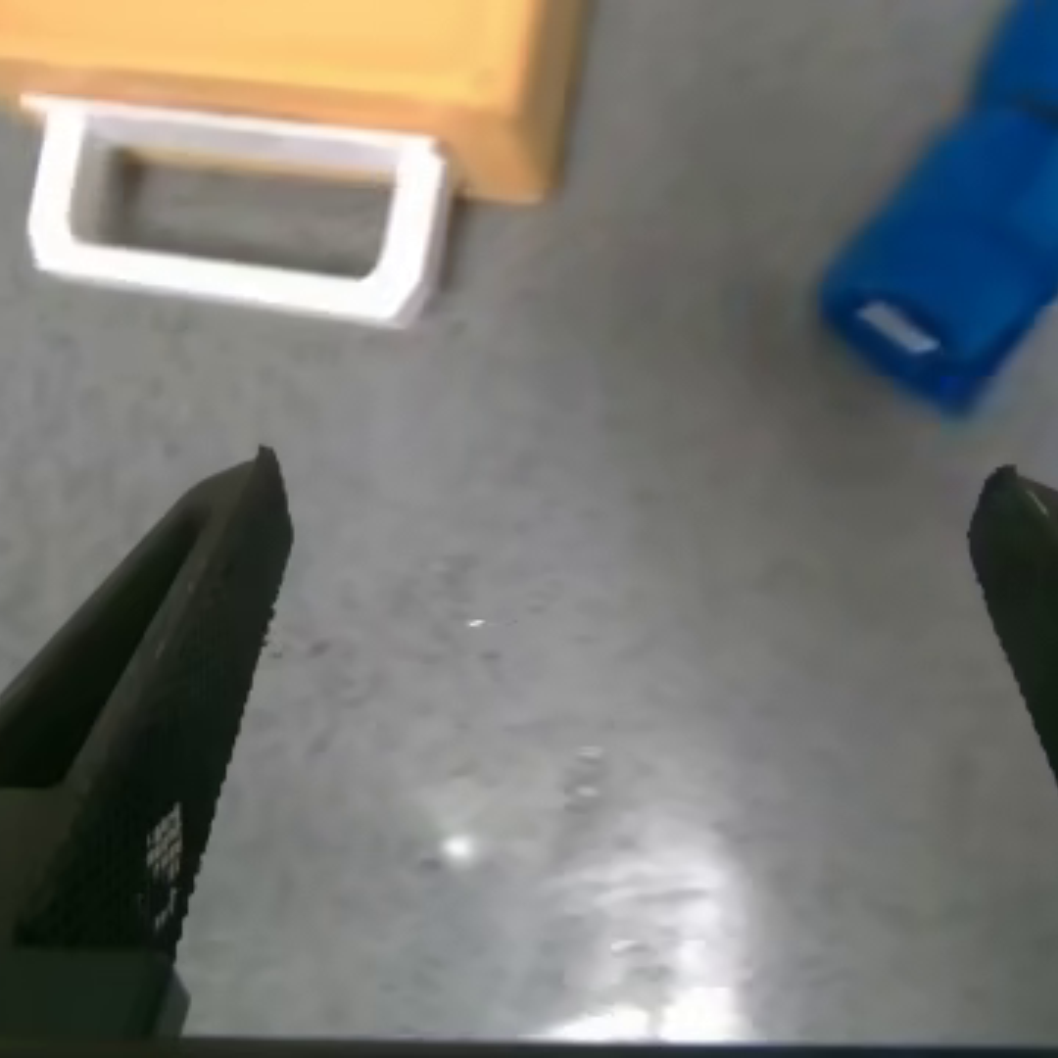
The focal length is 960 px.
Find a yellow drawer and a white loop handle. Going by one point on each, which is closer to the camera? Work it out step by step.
Yellow drawer: at (442, 69), depth ≈ 27.7 cm
White loop handle: at (89, 127), depth ≈ 33.1 cm
Depths: 27.7 < 33.1
Closer to the camera: yellow drawer
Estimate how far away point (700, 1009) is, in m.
0.33
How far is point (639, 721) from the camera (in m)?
0.34
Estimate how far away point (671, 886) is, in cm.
33.2
